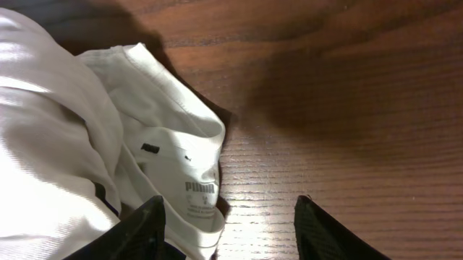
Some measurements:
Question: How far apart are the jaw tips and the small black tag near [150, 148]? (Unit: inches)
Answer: 3.4 inches.

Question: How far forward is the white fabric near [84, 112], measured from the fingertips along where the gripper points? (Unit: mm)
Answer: 49 millimetres.

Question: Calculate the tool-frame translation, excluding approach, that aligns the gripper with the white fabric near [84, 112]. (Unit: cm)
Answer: 8.1 centimetres left / 2.6 centimetres up.

